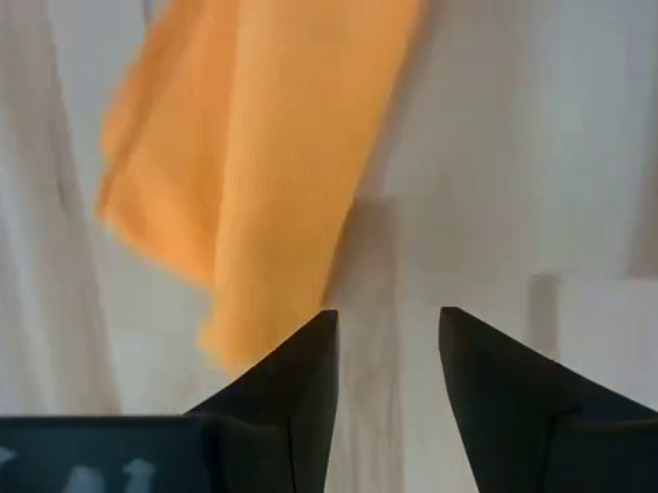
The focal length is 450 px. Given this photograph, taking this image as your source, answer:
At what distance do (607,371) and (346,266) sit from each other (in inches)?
3.95

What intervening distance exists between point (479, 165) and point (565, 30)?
4.6cm

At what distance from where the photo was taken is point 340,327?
17.6cm

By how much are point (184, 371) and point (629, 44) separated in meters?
0.209

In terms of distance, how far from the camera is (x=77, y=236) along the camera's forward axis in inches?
8.02

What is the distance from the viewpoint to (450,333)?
93mm

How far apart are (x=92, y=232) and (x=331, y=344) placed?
15.7cm

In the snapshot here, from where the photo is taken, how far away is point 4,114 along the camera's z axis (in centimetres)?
20.0

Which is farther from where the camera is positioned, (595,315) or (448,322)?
(595,315)

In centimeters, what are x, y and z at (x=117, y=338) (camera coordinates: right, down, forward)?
(-9.9, 4.4, 21.1)

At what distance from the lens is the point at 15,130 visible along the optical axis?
20.0 centimetres

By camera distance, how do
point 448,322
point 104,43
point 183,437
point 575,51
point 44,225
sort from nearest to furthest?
point 183,437, point 448,322, point 575,51, point 104,43, point 44,225

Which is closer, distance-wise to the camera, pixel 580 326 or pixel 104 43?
pixel 580 326

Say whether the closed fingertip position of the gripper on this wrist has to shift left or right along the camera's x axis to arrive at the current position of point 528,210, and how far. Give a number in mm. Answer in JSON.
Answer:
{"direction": "right", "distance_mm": 53}

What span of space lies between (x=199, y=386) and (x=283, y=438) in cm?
16.4

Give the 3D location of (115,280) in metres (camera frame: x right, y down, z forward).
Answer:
(-0.096, 0.015, 0.203)

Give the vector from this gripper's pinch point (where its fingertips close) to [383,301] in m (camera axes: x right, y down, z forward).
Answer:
(0.007, 0.001, 0.060)

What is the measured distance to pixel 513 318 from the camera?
0.156 m

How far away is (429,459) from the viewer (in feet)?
0.587

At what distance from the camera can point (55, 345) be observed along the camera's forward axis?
22.3 centimetres

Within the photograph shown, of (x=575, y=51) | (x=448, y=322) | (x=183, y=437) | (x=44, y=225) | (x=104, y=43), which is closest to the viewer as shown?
(x=183, y=437)

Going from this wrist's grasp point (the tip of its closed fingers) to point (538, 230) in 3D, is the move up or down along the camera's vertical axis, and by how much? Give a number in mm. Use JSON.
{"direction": "up", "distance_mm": 26}

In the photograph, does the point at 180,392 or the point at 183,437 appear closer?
the point at 183,437

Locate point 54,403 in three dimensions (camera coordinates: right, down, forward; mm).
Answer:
(-143, 82, 233)

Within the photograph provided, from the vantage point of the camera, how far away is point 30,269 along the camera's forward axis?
0.216 meters

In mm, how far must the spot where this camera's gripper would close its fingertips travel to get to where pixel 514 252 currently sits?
68

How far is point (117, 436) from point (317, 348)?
0.159ft
